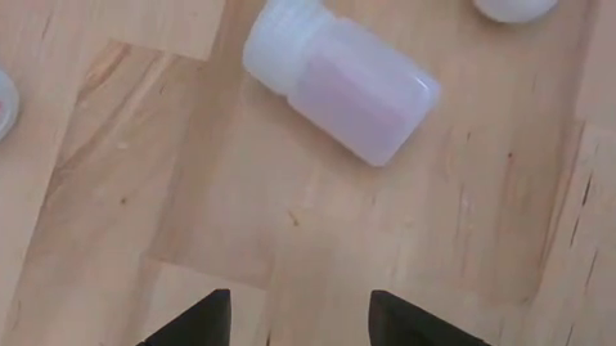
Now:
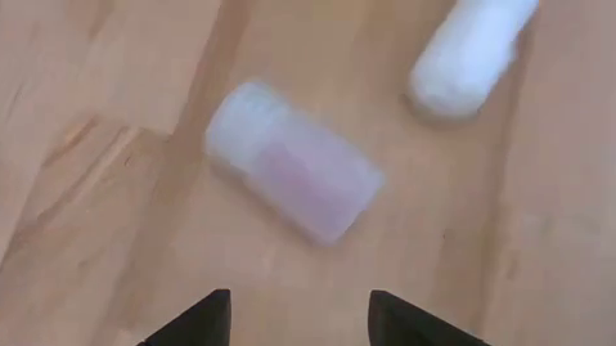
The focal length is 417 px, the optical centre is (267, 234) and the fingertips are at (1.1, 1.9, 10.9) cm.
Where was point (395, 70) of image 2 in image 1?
out of view
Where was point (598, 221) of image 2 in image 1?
out of view
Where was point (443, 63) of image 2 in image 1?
out of view
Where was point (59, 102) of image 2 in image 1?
[90, 30]
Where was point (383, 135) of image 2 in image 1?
[440, 40]
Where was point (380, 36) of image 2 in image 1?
out of view
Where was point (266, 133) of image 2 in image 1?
[307, 47]
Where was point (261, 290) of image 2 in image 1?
[303, 224]
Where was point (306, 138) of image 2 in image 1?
[352, 49]
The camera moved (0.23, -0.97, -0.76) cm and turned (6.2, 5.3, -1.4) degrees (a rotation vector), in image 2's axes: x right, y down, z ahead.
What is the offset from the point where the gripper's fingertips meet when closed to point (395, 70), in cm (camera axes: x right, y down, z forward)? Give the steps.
Match in image 1: out of view, so can't triangulate
Depth by eye ≈ 18.2 cm
Right of the camera = (x - centre x) × depth / focal length = (395 - 267) × 18.2 / 417 = 5.6 cm
Down from the camera = (y - centre y) × depth / focal length = (70 - 234) × 18.2 / 417 = -7.2 cm
Offset = (right, down, depth) - fingertips = (5.6, -7.2, 18.2) - (1.1, 1.9, 10.9) = (4.5, -9.1, 7.3) cm
Is that point where the fingertips would close? no
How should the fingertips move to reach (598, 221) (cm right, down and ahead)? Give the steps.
Match in image 1: out of view, so can't triangulate
Depth by eye ≈ 17.2 cm
Right of the camera ≈ 13.9 cm
Down from the camera ≈ -0.5 cm
Offset = (right, down, depth) - fingertips = (13.9, -0.5, 17.2) - (1.1, 1.9, 10.9) = (12.8, -2.4, 6.3) cm
Is that point where the fingertips would close? no
